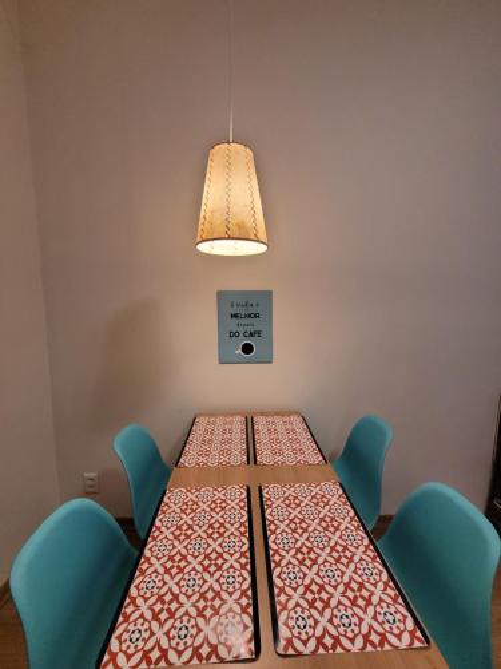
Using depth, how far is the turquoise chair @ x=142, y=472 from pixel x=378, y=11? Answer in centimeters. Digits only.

177.7

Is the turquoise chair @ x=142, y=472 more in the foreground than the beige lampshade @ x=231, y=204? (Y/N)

N

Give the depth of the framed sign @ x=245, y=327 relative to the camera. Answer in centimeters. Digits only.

139.5

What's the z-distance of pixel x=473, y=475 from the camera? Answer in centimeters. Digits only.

148.5

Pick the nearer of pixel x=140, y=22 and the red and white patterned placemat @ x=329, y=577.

red and white patterned placemat @ x=329, y=577

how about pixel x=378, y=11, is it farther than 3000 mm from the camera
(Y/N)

N

